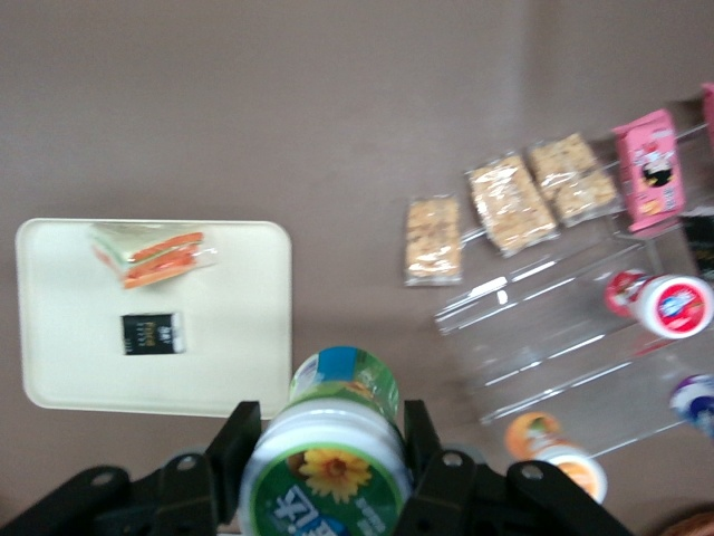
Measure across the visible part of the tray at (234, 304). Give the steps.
Real size ~ 38.8 cm
Opposite edges: (20, 316), (290, 319)
Size in the image = sqrt((290 - 20)**2 + (319 - 316)**2) = 270 px
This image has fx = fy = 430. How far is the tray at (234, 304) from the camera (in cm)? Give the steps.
Distance = focal length * real size / size in the image = 430 * 38.8 / 270 = 61.8 cm
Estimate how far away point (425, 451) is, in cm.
11.2
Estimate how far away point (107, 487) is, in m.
0.096
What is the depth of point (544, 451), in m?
0.341
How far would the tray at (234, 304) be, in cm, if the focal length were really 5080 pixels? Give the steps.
Distance = focal length * real size / size in the image = 5080 * 38.8 / 270 = 730.0 cm
